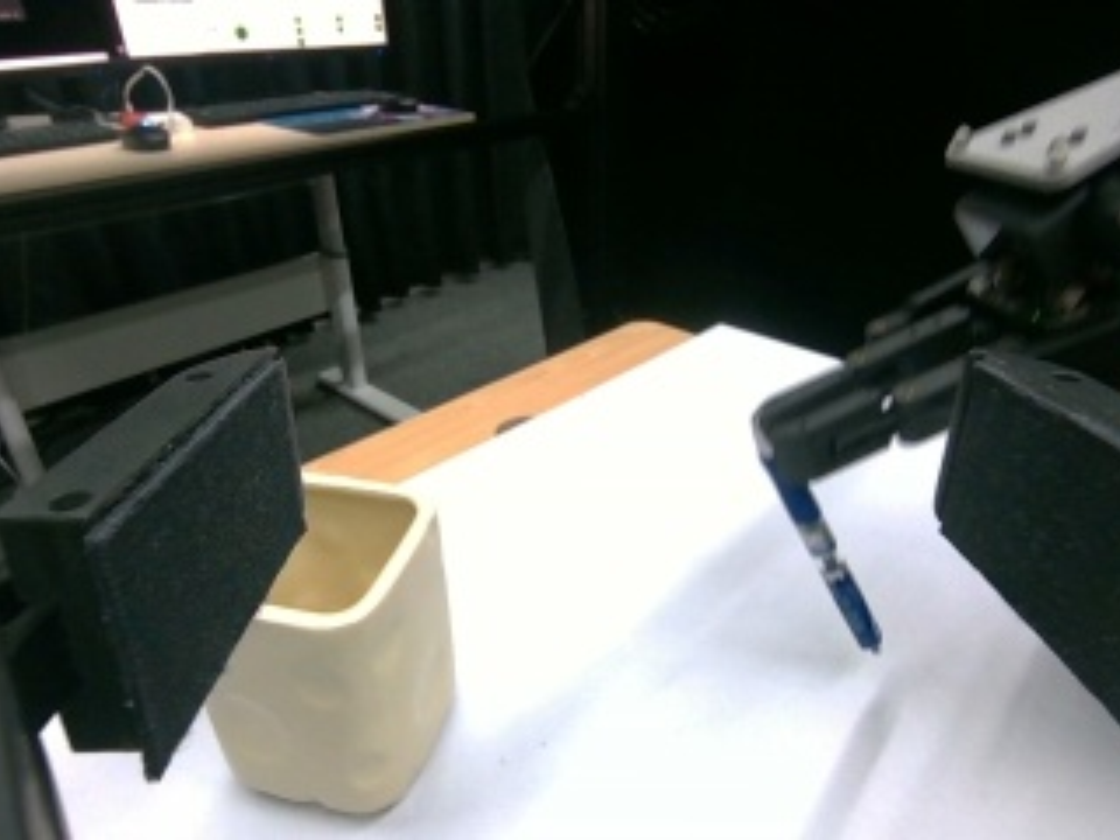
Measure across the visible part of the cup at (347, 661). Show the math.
Physical size ~ 12.5 cm
Opposite edges: (289, 795), (419, 500)
Size in pixels = sqrt((419 - 289)**2 + (795 - 500)**2) = 322 px
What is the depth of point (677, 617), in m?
0.397
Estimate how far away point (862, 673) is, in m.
0.359
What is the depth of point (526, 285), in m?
2.771
